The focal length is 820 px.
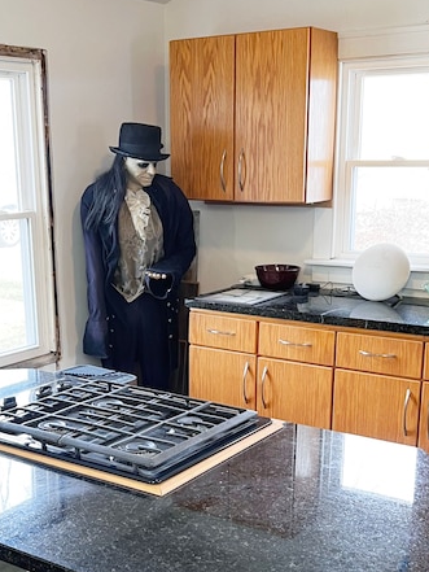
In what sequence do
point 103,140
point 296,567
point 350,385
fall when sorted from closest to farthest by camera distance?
point 296,567 → point 350,385 → point 103,140

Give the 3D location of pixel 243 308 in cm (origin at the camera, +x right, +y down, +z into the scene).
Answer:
(13, 10, 368)

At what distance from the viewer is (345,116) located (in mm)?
4012

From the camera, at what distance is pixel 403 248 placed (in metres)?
3.96

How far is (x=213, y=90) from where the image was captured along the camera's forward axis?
157 inches

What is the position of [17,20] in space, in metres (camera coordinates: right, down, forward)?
(-0.86, -1.14, 3.63)

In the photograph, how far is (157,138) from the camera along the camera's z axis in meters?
3.95

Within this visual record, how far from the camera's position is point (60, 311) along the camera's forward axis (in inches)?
156

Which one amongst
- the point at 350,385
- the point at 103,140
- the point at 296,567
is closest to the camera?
the point at 296,567

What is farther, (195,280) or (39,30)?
(195,280)

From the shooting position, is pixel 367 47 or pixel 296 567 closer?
pixel 296 567

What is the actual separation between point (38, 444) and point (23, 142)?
89.8 inches

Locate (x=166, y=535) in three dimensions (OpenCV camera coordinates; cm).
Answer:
(-9, 44, 142)

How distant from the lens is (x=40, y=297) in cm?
389

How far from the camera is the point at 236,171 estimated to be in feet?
13.1

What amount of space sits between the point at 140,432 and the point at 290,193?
86.8 inches

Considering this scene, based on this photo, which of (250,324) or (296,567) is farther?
(250,324)

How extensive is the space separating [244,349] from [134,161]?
1025mm

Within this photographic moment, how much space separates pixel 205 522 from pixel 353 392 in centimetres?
205

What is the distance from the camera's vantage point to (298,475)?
1725mm

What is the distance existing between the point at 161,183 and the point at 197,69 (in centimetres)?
56

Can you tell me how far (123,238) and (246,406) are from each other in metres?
1.01

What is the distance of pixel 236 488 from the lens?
1.64m
